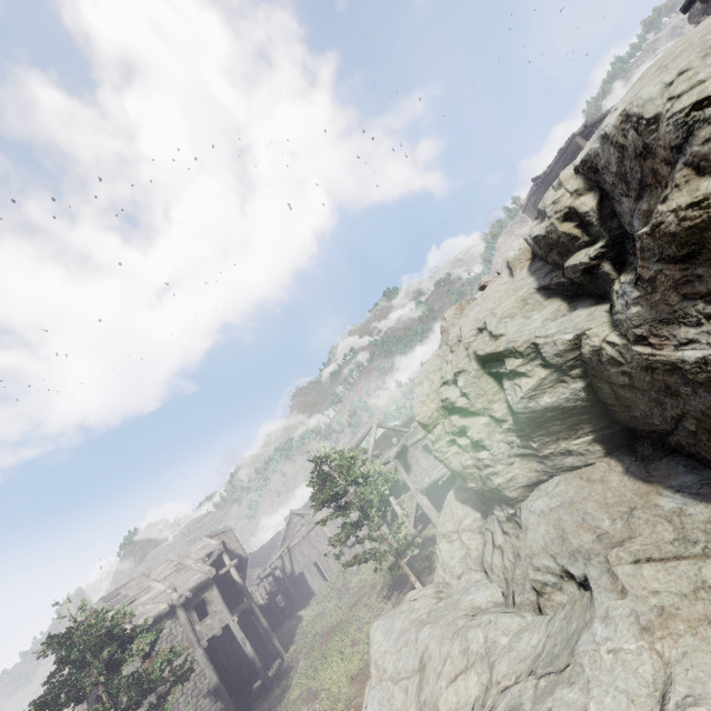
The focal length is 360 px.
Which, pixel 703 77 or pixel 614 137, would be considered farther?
pixel 614 137

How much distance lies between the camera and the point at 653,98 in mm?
3154

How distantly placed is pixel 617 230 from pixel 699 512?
360 centimetres

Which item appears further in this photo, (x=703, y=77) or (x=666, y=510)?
(x=666, y=510)

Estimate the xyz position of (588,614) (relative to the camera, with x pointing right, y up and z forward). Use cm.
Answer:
(316, -353, 483)

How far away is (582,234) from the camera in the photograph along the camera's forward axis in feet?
16.0

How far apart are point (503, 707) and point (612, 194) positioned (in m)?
6.66

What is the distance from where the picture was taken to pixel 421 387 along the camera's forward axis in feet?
32.4

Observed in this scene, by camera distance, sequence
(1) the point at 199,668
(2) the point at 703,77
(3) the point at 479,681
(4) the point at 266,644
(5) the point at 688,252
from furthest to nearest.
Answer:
1. (4) the point at 266,644
2. (1) the point at 199,668
3. (3) the point at 479,681
4. (5) the point at 688,252
5. (2) the point at 703,77

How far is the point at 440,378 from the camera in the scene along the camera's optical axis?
9.12 meters

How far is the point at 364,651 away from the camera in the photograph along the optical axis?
1502 centimetres

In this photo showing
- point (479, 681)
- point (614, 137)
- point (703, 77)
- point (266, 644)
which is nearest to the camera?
point (703, 77)

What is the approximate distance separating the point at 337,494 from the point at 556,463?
1142cm

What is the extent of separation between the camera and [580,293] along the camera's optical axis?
5.48 metres

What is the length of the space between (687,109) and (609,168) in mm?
1318

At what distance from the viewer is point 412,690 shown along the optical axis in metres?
7.34

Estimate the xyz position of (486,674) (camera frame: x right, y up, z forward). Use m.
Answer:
(2.19, -5.35, 5.96)

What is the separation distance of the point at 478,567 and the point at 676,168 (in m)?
9.15

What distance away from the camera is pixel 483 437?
24.0ft

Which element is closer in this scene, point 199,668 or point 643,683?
point 643,683

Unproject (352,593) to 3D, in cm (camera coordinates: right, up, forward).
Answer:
(-20, -1725, 2573)

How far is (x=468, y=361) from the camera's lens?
7559 mm

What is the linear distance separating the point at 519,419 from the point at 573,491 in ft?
4.79
